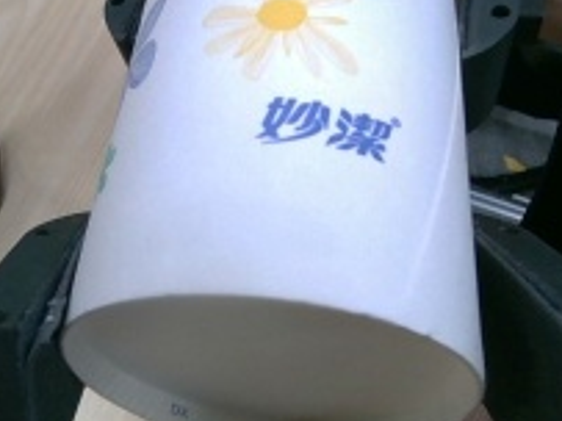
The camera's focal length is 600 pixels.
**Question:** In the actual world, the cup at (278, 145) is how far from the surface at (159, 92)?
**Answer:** 1.8 centimeters

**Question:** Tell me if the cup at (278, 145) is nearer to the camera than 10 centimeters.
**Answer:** Yes

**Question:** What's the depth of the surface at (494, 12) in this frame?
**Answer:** 10.9 centimeters

